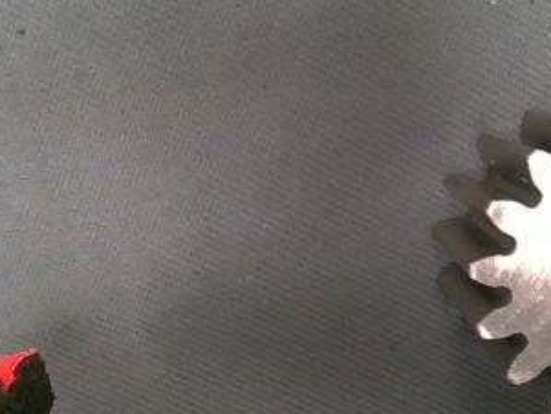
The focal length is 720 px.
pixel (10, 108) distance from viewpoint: 11.4 cm
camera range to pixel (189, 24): 11.1 cm
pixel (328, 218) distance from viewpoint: 11.8 cm
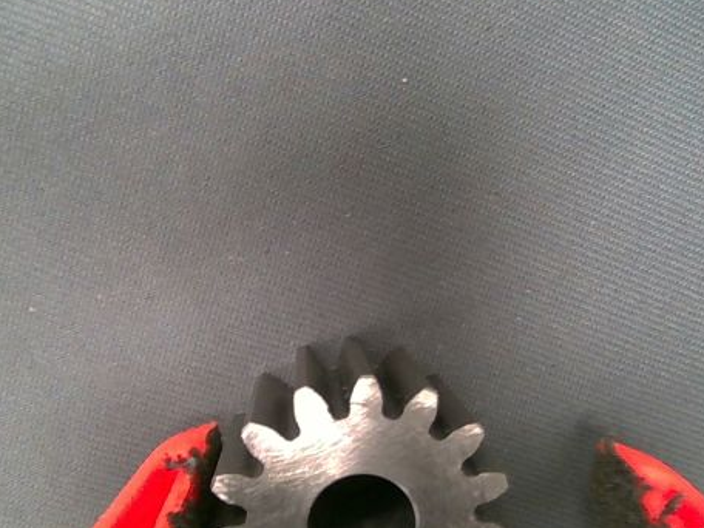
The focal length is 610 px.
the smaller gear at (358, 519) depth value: 8.5 cm
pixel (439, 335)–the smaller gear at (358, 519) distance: 3.4 cm
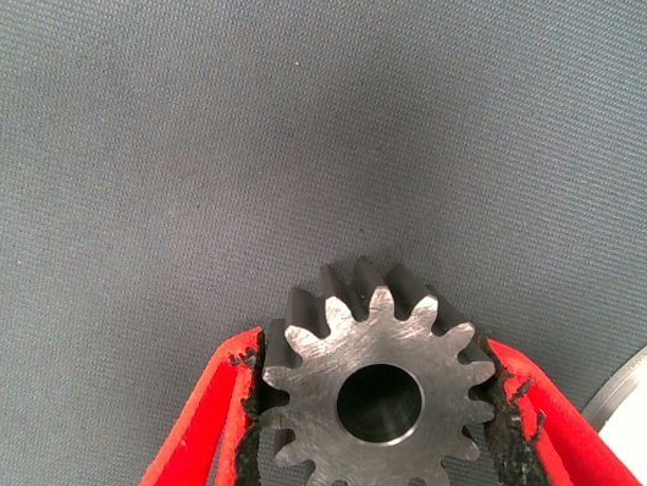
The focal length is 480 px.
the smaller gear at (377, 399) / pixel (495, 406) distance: 2.1 cm
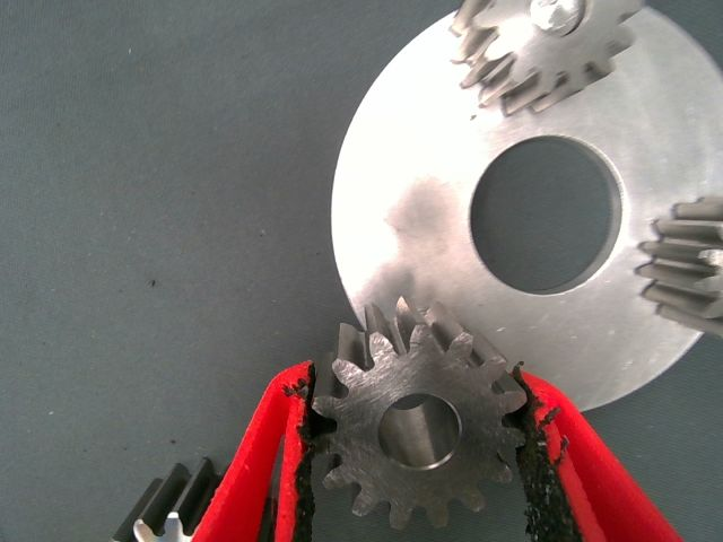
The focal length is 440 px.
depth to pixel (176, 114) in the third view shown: 9.5 cm
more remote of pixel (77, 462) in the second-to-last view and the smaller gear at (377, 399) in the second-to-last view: Pixel (77, 462) in the second-to-last view
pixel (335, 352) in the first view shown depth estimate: 12.2 cm
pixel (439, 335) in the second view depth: 10.3 cm
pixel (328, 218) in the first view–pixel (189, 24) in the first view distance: 3.7 cm
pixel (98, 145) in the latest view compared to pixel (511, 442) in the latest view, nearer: Pixel (511, 442) in the latest view
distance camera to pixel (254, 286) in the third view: 10.3 cm
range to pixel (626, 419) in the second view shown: 10.8 cm
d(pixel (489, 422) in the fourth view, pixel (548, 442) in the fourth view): 1.1 cm
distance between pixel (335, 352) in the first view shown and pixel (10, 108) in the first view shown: 6.5 cm
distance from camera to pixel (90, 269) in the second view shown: 9.7 cm
